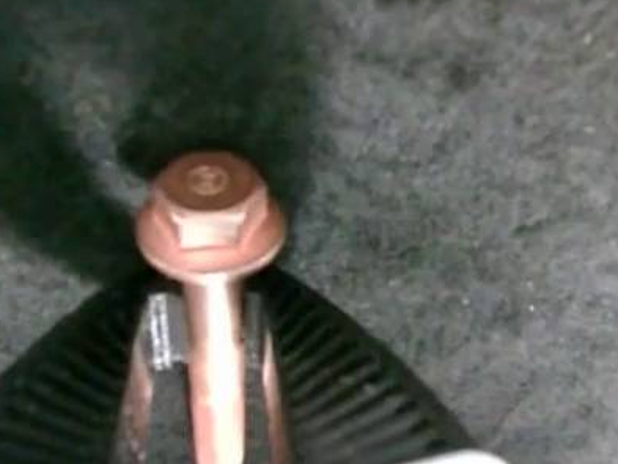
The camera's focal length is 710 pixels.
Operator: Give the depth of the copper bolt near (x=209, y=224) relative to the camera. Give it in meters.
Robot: About 0.099 m from the camera.
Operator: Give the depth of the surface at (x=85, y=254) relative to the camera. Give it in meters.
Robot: About 0.121 m from the camera.
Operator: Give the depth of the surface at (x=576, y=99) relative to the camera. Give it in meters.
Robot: About 0.111 m from the camera.
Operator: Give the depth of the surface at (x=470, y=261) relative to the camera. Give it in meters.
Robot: About 0.134 m from the camera.
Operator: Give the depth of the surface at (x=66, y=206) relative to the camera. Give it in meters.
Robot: About 0.114 m from the camera.
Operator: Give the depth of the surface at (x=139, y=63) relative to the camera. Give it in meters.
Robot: About 0.099 m from the camera.
